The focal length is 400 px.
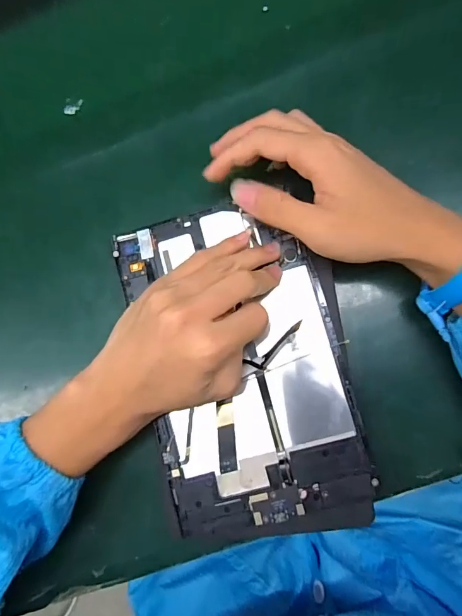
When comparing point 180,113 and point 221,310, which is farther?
point 180,113

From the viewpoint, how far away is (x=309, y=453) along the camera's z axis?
0.289 meters

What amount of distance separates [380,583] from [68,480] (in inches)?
12.84

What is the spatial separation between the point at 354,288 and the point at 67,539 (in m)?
0.307

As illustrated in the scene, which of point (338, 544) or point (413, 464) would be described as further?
point (338, 544)

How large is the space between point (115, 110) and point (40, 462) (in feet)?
0.952

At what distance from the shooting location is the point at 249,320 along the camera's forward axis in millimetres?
250

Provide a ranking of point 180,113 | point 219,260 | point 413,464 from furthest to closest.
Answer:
point 180,113 → point 413,464 → point 219,260

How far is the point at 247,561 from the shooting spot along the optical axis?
1.537ft

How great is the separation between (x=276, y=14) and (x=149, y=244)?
241 mm

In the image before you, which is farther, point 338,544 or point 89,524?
point 338,544

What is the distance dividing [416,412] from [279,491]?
124 millimetres

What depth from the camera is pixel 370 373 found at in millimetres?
319

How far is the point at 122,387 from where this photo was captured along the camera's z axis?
26.4 cm

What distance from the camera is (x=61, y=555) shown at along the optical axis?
319mm

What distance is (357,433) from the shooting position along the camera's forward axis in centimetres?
28.7

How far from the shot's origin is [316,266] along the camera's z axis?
0.304m

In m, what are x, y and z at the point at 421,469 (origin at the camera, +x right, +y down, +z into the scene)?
(0.145, 0.123, 0.303)

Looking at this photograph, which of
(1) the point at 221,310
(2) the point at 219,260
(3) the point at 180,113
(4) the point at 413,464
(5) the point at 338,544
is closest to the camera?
(1) the point at 221,310

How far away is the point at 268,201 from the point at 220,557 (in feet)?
1.418

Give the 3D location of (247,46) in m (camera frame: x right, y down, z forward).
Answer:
(0.015, -0.237, 0.361)

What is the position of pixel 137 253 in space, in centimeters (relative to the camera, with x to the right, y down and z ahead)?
(-7.5, -4.4, 31.9)

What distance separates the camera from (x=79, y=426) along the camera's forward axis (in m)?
0.266
